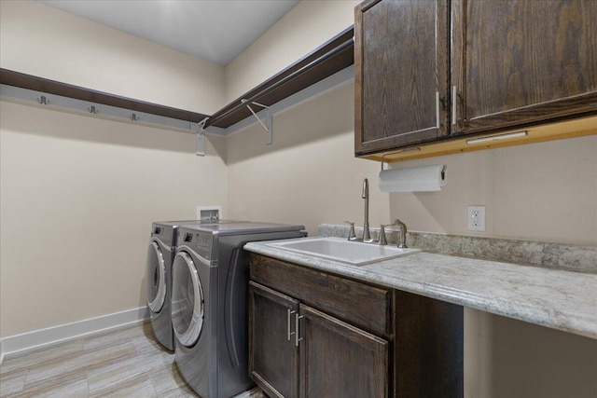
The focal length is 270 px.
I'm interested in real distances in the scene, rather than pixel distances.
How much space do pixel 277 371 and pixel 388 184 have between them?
3.68ft

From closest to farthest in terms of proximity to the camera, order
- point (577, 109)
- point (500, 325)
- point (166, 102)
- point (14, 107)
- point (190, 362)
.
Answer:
1. point (577, 109)
2. point (500, 325)
3. point (190, 362)
4. point (14, 107)
5. point (166, 102)

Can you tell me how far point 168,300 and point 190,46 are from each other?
7.86ft

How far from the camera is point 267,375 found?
1462mm

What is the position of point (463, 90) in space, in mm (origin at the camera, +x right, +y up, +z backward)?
(604, 397, -1006)

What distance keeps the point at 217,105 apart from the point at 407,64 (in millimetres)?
2453

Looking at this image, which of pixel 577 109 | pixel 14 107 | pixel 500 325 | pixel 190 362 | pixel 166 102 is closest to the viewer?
pixel 577 109

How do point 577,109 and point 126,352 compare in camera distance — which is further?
point 126,352

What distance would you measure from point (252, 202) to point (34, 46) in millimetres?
2087

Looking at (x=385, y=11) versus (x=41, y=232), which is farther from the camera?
(x=41, y=232)

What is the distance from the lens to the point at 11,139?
2061 millimetres

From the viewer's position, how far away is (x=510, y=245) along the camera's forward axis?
3.75ft

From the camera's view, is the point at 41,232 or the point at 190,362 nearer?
the point at 190,362

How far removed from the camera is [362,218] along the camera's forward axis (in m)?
1.75

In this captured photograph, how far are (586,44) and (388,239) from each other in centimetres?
108

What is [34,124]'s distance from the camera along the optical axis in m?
2.14

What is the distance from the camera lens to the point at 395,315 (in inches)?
36.3

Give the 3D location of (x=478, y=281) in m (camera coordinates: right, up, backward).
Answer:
(0.56, -0.26, -0.86)

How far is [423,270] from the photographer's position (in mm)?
1002

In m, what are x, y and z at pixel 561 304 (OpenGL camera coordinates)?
(0.65, -0.26, -0.68)

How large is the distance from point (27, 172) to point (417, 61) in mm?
2781

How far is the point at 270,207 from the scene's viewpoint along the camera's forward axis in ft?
8.32

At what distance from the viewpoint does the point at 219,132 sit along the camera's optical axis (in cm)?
316
